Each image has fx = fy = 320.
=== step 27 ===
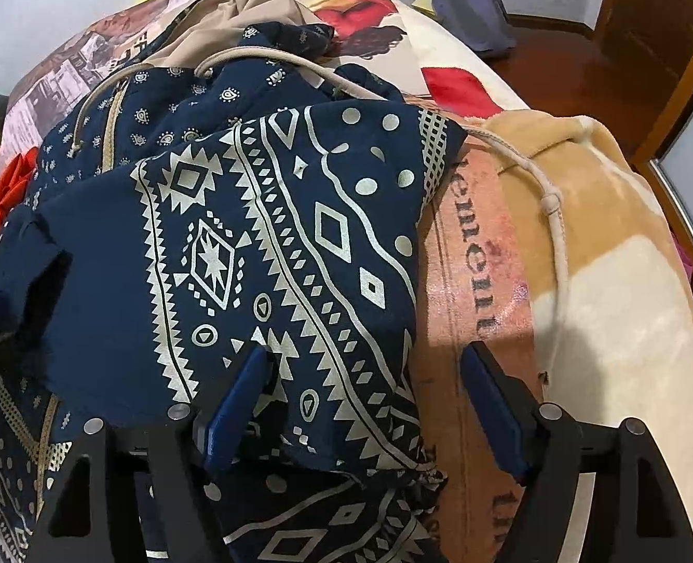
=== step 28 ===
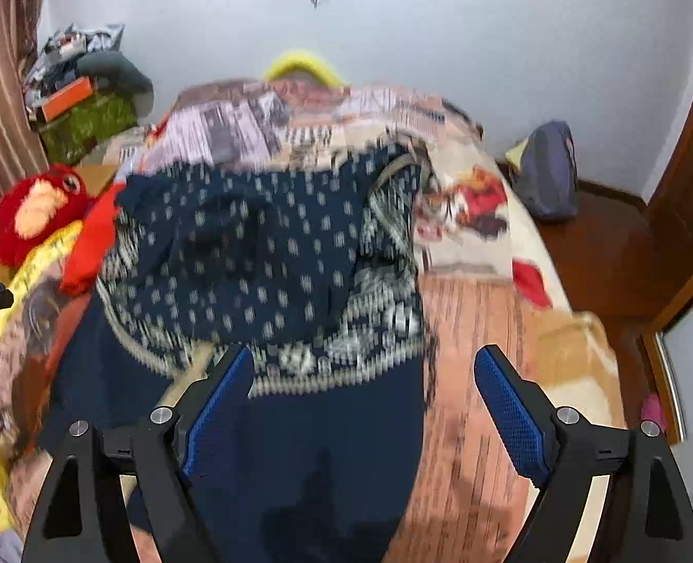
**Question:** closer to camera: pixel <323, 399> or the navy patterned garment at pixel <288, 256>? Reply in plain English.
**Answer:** That's pixel <323, 399>.

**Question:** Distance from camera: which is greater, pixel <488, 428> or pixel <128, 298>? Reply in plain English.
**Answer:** Pixel <128, 298> is the farther one.

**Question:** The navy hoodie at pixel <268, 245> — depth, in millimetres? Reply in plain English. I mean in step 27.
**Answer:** It's 123 millimeters away.

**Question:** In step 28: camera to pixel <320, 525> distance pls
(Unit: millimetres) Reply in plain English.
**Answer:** I'd estimate 163 millimeters.

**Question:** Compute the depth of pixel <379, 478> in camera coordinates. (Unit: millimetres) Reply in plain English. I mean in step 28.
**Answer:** I'd say 197 millimeters.

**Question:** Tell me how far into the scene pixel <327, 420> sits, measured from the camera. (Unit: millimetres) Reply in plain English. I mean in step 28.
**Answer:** I'd estimate 234 millimeters.

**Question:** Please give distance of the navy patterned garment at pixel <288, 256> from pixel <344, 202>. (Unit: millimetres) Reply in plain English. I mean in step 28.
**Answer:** Roughly 94 millimeters.

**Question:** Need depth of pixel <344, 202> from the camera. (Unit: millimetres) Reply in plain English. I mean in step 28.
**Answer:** It's roughly 359 millimeters from the lens.

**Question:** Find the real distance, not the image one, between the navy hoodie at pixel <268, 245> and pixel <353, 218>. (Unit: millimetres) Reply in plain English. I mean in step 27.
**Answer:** 36 millimeters or so.

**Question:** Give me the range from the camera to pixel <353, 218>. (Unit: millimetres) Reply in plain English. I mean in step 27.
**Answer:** Roughly 113 millimeters.

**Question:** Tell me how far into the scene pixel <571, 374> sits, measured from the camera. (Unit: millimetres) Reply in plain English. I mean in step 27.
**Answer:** About 96 millimeters from the camera.

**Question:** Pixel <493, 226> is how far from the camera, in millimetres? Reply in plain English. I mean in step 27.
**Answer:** Approximately 124 millimeters.

